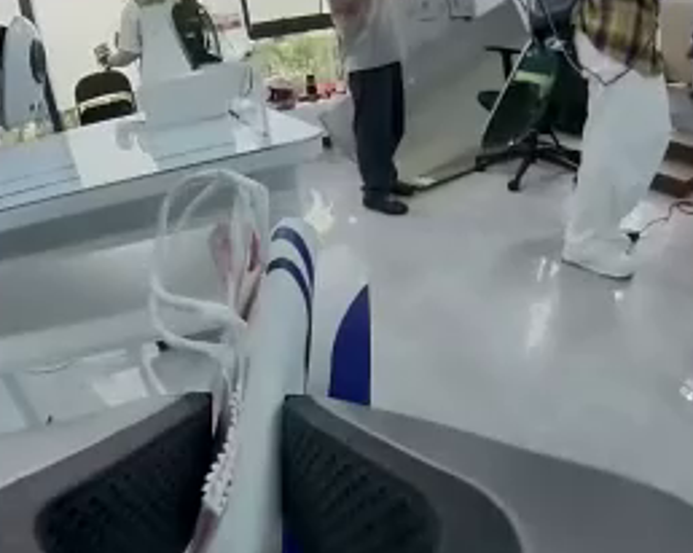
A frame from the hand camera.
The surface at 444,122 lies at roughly 2.67 m from the camera.
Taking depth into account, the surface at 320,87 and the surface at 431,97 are 1.05 m apart.
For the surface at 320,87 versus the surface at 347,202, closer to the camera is the surface at 347,202.
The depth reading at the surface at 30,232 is 0.29 m.
